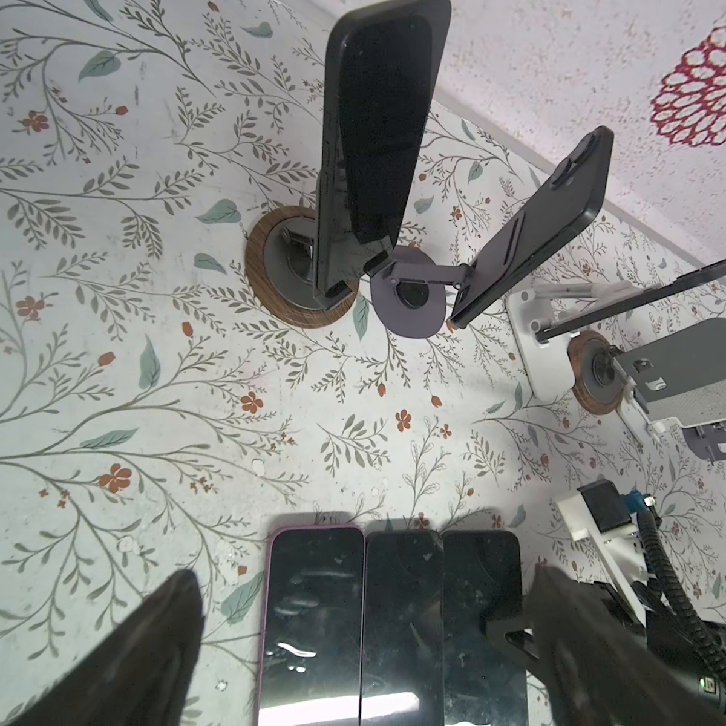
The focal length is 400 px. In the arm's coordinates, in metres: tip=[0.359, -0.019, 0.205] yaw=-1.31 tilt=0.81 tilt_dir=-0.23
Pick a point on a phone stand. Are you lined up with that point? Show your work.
Phone stand: pixel (279, 245)
Spot straight below the gripper: (231, 508)
Gap right in the image: about 0.019 m
Gap up in the image: about 0.177 m
Image right, in the arm's axes = (cos(yaw), sin(yaw)) = (cos(-1.31), sin(-1.31)) = (0.258, -0.966)
Image up, in the arm's axes = (-sin(yaw), cos(yaw)) = (0.966, 0.258)
Move = gap right * image right + gap up * image up = 0.019 * (0.258, -0.966) + 0.177 * (0.966, 0.258) = (0.176, 0.027) m
Goal = tip + move = (0.359, -0.019) + (0.176, 0.027) = (0.535, 0.008) m
Length of the move = sqrt(0.176^2 + 0.027^2) = 0.178 m
Lined up (within 0.02 m)? 0.178 >= 0.02, so no
